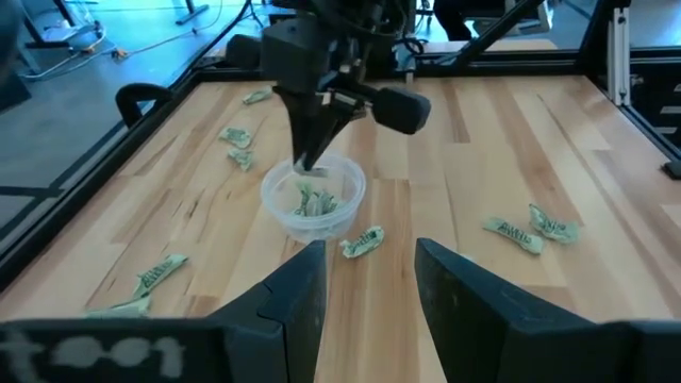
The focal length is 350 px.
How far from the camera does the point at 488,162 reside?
445mm

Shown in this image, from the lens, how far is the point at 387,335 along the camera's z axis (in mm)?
281

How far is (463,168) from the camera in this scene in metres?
0.44

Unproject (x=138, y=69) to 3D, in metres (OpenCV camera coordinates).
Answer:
(-1.933, -1.192, 3.231)

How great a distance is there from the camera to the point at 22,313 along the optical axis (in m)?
0.32

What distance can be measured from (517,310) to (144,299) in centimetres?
33.6

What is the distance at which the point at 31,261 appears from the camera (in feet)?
1.18

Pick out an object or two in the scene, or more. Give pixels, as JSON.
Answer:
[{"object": "clear plastic cup", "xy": [314, 199]}]

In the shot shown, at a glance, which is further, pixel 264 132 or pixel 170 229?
pixel 264 132

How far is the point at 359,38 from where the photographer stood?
0.884 ft

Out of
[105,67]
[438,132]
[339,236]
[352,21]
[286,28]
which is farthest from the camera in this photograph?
[105,67]

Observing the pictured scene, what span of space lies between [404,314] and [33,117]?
3435 millimetres

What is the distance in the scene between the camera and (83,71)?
3.29 meters

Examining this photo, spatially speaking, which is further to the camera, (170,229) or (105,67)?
(105,67)

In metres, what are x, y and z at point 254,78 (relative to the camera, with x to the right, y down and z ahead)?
(-0.174, -0.231, 0.676)

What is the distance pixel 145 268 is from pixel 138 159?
218 mm

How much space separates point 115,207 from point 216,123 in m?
0.21

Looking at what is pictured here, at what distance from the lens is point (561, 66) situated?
0.62 metres
